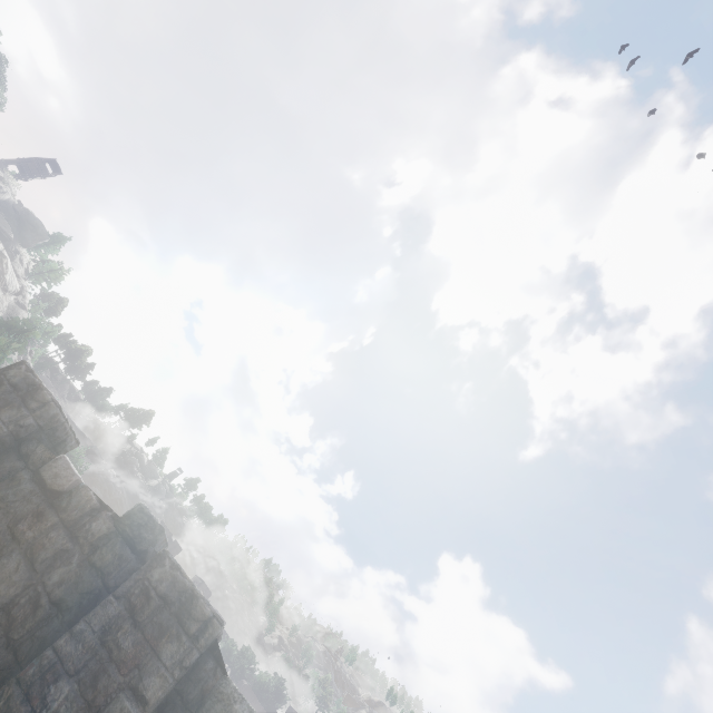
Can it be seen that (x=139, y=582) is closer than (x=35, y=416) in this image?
Yes

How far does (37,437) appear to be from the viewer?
581 cm

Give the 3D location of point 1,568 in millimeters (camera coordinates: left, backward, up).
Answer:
(4572, -4594, -2735)

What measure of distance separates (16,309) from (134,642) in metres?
75.1

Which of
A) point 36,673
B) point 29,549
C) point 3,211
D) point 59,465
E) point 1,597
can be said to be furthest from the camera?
point 3,211

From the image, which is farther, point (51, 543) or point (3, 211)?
point (3, 211)

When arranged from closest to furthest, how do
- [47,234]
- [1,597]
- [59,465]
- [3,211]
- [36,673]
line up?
[36,673] < [1,597] < [59,465] < [3,211] < [47,234]

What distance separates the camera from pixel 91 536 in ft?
16.6

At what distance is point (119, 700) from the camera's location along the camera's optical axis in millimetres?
3832

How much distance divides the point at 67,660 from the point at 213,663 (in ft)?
5.22

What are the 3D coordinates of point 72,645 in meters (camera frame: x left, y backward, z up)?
(3.20, -4.02, -3.26)

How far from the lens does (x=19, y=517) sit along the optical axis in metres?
5.00

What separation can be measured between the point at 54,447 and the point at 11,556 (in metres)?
1.98

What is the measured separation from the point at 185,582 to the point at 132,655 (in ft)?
2.70

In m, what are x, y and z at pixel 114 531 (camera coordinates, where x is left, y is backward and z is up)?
(3.52, -5.18, -2.55)

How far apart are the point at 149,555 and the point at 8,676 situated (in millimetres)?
1636

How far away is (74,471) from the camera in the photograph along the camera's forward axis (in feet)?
18.0

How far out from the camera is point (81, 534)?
16.6 ft

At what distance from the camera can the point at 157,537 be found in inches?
206

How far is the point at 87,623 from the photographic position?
418 centimetres

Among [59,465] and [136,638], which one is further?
[59,465]

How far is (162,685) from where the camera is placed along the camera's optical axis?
4.00 metres

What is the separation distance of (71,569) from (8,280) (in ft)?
213
